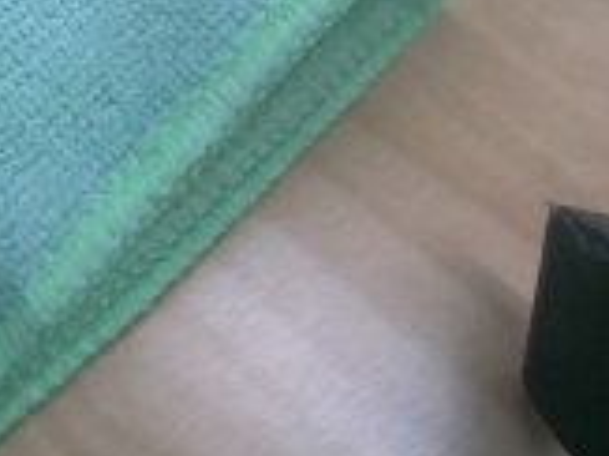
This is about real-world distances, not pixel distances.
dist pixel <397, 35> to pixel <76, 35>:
4.2 cm
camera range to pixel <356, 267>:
11.2 cm
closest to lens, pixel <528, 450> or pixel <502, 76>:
pixel <528, 450>
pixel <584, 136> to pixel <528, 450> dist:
4.6 cm
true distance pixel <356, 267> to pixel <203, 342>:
2.3 cm
